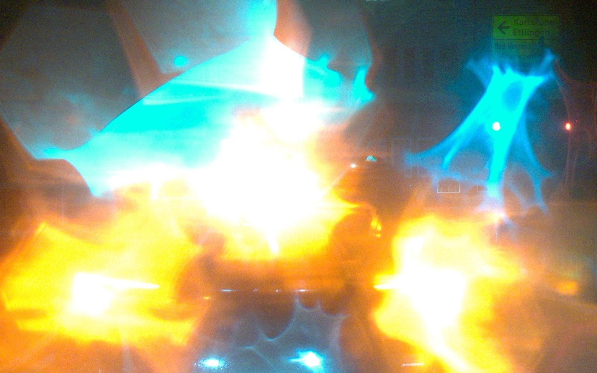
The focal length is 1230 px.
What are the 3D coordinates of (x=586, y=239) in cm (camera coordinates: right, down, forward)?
(336, 61, 1438)

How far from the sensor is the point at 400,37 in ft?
160

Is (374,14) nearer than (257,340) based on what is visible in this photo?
No

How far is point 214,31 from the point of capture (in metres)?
50.3

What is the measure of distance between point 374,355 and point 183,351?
2.37 ft

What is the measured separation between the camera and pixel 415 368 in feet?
15.4

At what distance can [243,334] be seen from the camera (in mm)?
4690

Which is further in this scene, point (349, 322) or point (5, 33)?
point (5, 33)

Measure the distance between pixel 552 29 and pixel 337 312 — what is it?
73.7ft

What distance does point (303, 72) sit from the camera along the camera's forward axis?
49.6 m

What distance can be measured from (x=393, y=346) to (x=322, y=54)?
148ft

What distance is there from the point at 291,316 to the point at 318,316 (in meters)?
0.11

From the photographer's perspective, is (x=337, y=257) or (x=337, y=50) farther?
(x=337, y=50)

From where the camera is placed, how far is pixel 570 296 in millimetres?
14116

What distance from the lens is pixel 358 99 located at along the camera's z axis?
49147 mm

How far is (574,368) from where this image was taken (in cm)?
900

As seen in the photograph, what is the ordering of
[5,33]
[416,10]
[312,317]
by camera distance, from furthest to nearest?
[5,33], [416,10], [312,317]

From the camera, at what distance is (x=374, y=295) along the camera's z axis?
4.71 m

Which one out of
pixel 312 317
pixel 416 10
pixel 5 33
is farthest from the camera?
pixel 5 33

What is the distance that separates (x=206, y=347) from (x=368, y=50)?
147 feet

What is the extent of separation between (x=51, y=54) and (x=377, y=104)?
93.8 feet

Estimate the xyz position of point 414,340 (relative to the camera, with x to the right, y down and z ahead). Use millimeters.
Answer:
(447, 589, 4746)

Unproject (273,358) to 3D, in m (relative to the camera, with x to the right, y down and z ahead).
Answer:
(-0.10, 0.65, 4.72)
